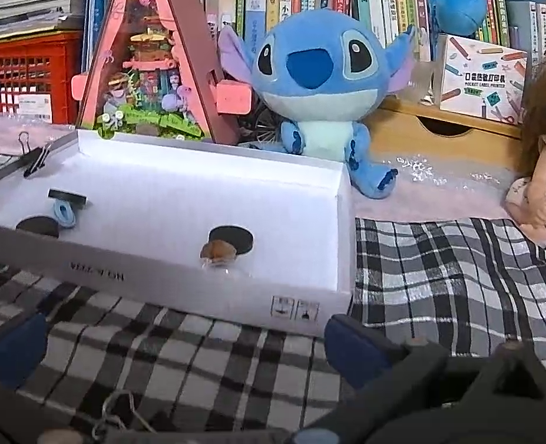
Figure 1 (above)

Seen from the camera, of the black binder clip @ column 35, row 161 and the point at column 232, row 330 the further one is the black binder clip @ column 35, row 161.
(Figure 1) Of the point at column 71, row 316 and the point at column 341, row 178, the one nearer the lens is the point at column 71, row 316.
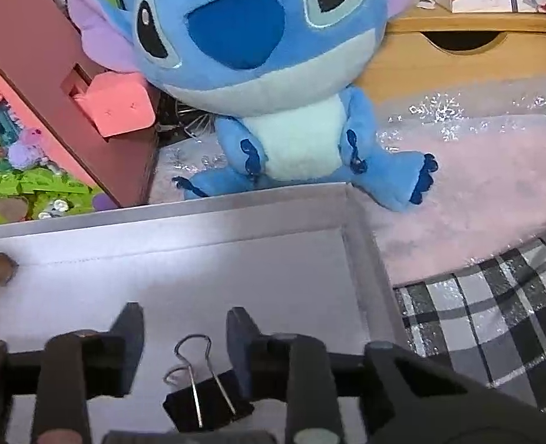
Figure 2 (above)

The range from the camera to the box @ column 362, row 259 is 214 mm.
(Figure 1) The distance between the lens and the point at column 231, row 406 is 197 mm.
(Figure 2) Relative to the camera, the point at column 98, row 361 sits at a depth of 86 mm.
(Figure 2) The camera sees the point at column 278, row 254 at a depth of 242 mm.
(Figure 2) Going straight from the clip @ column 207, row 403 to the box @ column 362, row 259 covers 100 mm.
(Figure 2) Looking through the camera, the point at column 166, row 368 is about 194 mm away.
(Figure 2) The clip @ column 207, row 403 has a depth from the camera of 168 mm.
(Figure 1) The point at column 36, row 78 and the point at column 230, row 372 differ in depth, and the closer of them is the point at column 230, row 372.
